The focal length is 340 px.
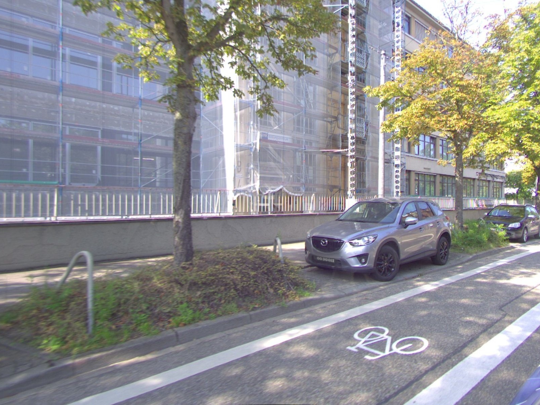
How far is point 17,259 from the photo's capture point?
6932mm

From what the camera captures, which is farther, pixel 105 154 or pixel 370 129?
pixel 370 129

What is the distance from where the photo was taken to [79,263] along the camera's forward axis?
24.4ft

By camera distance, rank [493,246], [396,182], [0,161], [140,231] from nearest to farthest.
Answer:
[140,231] < [493,246] < [0,161] < [396,182]

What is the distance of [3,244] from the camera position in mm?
6790

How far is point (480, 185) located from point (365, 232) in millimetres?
49053

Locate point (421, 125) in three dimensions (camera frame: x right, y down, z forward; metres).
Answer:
(4.69, -2.29, 10.21)

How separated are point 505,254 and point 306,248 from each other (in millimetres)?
6468

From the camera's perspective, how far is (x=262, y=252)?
361 inches

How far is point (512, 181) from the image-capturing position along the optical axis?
64017mm

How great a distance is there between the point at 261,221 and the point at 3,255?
637 centimetres

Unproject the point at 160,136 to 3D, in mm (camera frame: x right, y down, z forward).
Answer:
(-5239, -3024, 16176)

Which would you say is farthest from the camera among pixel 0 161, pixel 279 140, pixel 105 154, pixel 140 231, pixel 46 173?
pixel 279 140

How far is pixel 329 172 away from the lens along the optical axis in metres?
21.1

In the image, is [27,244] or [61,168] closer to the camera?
[27,244]

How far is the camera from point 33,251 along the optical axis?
23.3 feet

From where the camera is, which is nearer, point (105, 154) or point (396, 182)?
point (105, 154)

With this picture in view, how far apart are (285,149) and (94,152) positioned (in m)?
9.47

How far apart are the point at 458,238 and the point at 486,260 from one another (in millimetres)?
1566

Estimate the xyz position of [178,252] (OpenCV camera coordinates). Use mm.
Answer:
(-2416, 1269, 9006)

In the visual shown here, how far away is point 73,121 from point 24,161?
3117 millimetres

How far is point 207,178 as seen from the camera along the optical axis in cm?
1684

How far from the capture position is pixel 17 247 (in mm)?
6912
